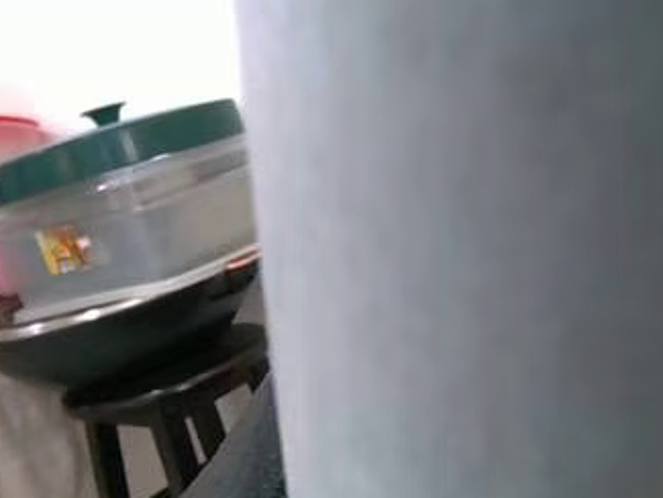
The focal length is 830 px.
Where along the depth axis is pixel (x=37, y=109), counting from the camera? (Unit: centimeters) 116.4 cm
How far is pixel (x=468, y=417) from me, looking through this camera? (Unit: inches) 2.1 in
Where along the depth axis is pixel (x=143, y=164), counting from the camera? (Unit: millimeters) 869 mm
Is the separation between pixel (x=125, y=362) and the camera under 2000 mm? yes
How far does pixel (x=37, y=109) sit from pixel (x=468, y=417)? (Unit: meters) 1.195 m
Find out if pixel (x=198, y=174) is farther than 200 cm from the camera no
